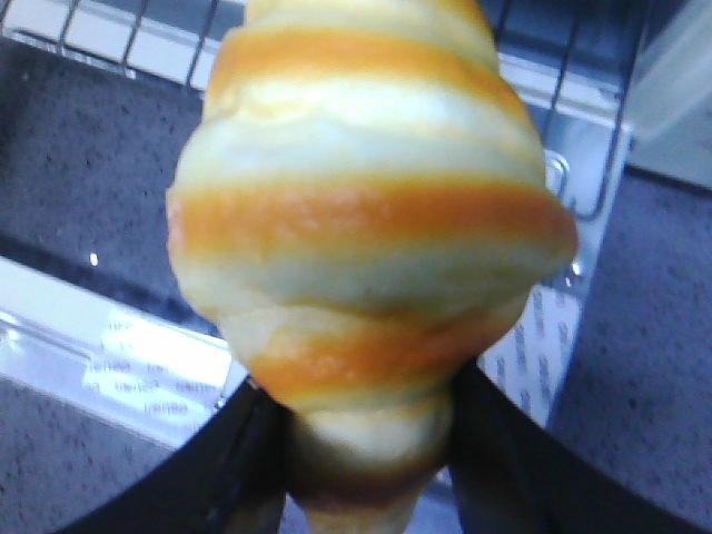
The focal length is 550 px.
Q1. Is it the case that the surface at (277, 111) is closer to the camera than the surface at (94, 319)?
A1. yep

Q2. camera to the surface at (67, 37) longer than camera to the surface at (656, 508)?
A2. yep

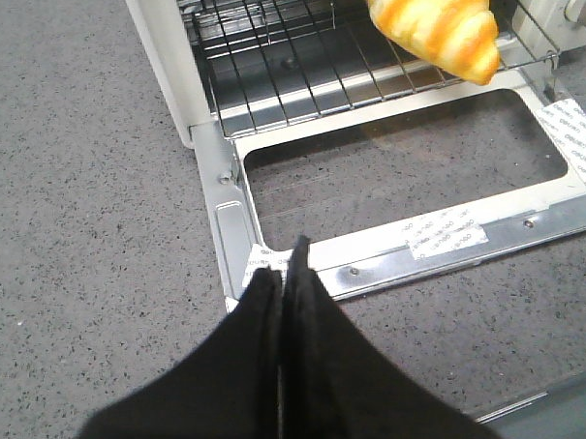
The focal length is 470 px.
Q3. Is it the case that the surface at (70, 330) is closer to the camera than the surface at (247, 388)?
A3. nope

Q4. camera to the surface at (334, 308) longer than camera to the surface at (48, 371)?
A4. nope

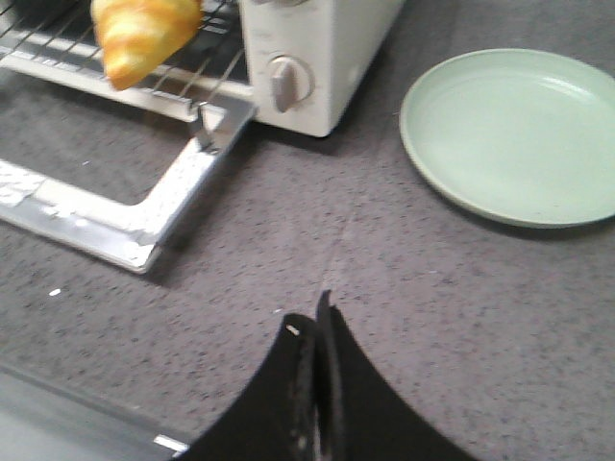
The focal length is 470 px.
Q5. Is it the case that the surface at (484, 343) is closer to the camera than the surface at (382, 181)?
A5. yep

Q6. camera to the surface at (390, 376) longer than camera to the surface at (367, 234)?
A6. nope

